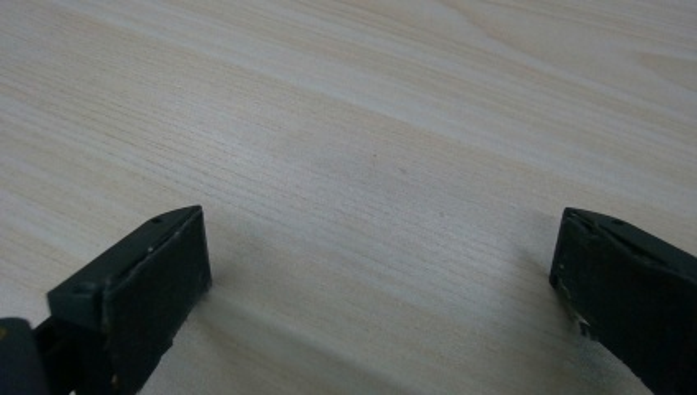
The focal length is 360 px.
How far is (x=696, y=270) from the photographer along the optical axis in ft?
0.20

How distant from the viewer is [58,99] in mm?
126

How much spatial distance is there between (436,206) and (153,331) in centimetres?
8.0

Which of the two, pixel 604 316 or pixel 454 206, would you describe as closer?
pixel 604 316

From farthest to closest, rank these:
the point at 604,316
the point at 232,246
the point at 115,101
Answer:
the point at 115,101, the point at 232,246, the point at 604,316

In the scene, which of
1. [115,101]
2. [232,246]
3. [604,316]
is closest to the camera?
[604,316]

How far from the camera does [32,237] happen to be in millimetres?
103

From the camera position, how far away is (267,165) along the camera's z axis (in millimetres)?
115

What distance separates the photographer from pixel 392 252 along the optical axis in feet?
0.34

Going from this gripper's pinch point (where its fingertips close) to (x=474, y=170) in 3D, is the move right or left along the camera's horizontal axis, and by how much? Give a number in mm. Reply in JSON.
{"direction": "right", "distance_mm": 32}

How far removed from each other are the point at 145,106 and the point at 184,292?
0.08 metres

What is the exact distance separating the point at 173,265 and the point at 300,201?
4.5cm

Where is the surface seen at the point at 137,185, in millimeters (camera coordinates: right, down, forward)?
(-66, -4, 111)

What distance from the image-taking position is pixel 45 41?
13.9 cm

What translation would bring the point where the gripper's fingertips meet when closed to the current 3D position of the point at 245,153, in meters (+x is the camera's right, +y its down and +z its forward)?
(-0.042, -0.023, 0.005)

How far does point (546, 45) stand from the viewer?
5.55 inches

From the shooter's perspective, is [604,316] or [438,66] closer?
[604,316]

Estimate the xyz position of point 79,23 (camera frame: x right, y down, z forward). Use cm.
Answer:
(-10.9, -7.1, 14.4)

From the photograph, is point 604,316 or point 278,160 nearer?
point 604,316

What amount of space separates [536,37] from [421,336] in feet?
0.41

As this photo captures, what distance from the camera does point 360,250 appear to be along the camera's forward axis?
10.3 centimetres

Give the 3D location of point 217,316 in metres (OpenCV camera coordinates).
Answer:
(-0.034, 0.032, 0.095)

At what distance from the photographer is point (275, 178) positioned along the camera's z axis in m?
0.11

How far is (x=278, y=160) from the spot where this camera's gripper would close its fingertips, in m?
0.04

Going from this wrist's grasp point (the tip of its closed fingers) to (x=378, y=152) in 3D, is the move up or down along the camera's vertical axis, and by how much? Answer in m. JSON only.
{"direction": "up", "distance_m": 0.023}

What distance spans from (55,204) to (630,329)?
0.15 meters

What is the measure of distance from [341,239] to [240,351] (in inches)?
1.56
